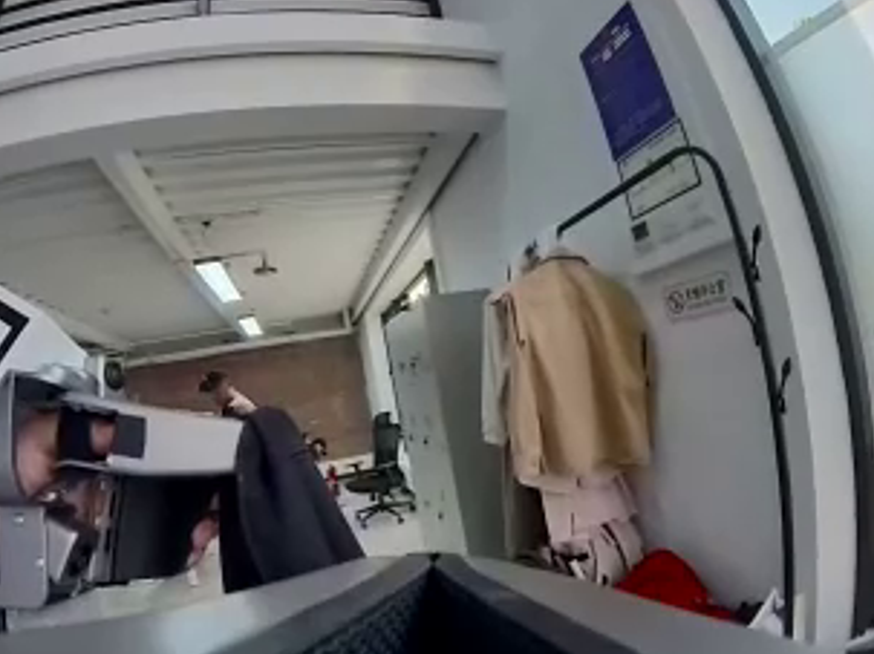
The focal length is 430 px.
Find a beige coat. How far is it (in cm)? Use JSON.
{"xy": [578, 390], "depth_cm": 135.8}
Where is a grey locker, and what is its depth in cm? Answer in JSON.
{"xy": [437, 338], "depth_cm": 229.8}
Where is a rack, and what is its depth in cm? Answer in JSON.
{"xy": [745, 246], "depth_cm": 82.9}
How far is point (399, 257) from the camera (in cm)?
434.9
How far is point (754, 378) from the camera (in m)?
1.06
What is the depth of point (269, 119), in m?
1.80
